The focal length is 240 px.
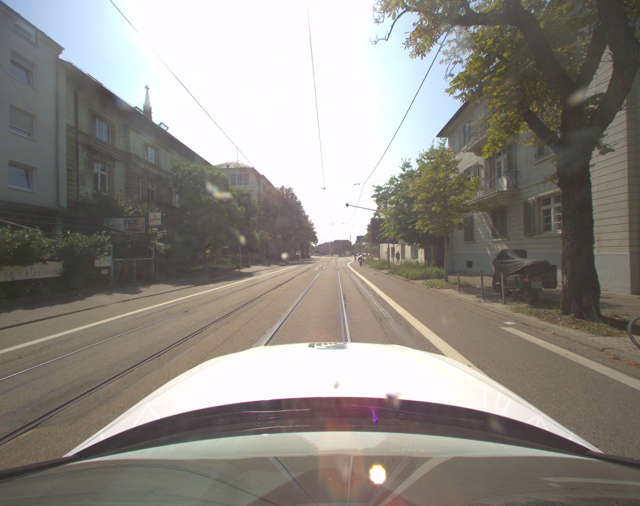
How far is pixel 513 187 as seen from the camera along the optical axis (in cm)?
1213

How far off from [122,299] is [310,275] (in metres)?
10.5

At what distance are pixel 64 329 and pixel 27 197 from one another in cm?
1329

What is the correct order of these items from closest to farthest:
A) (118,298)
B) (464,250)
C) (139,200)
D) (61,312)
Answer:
(61,312) < (118,298) < (464,250) < (139,200)

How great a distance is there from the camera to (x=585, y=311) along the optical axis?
4900 millimetres

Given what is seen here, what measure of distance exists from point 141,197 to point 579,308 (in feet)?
87.9

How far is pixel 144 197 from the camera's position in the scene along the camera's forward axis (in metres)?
20.6

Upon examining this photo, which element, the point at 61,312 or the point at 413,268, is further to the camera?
the point at 413,268

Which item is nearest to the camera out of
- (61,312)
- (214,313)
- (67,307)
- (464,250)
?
(214,313)

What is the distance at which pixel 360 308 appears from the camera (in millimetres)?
6757

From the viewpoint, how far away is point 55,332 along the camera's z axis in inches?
210

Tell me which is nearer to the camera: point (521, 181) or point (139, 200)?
point (521, 181)

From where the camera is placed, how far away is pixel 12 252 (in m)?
7.81

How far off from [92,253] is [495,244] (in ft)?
65.4

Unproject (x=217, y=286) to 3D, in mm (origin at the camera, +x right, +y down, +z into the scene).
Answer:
(-5847, 1857, 13050)

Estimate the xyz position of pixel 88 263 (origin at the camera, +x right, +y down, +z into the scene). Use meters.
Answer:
(-10.28, 0.49, 10.44)

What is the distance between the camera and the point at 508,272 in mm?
7160

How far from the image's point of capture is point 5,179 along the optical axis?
1206 centimetres

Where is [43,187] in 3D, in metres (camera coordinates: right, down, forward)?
(-16.00, -3.60, 13.61)

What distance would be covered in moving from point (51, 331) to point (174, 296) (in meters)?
4.34

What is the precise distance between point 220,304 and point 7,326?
16.5ft

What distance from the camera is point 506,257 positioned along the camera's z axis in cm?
762

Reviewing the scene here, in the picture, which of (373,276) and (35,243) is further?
(373,276)
